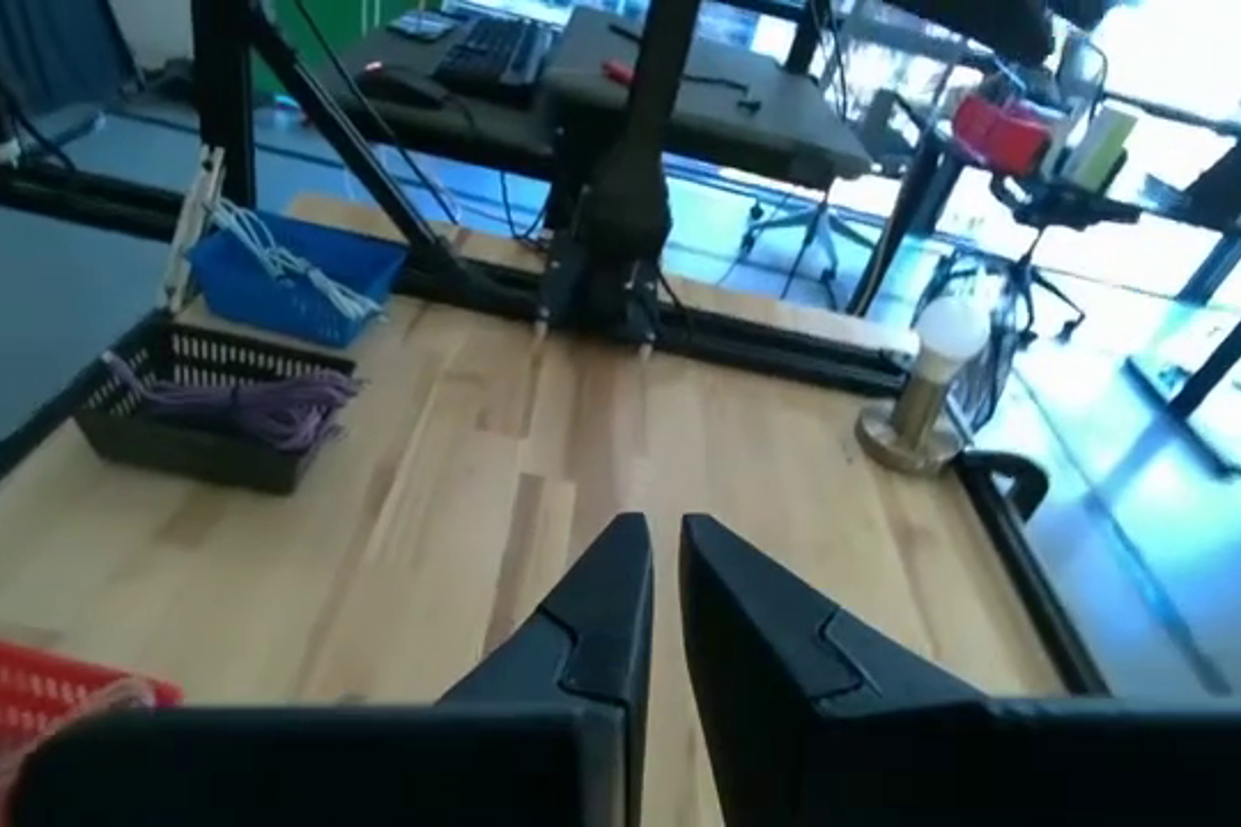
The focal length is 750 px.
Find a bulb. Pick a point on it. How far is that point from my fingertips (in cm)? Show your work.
Where the fingertips would meet: pixel (673, 545), depth: about 10.9 cm
Bulb: pixel (952, 329), depth: about 64.6 cm
Ahead = object depth - fingertip depth = 64.6 - 10.9 = 53.7 cm
Right of the fingertips: about 29.5 cm
Down from the fingertips: about -9.5 cm
Total distance = sqrt(ahead^2 + right^2 + down^2) = sqrt(53.7^2 + 29.5^2 + (-9.5)^2) = 62.0 cm
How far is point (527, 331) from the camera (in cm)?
73.5
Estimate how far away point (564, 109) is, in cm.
100.7
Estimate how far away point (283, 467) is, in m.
0.486
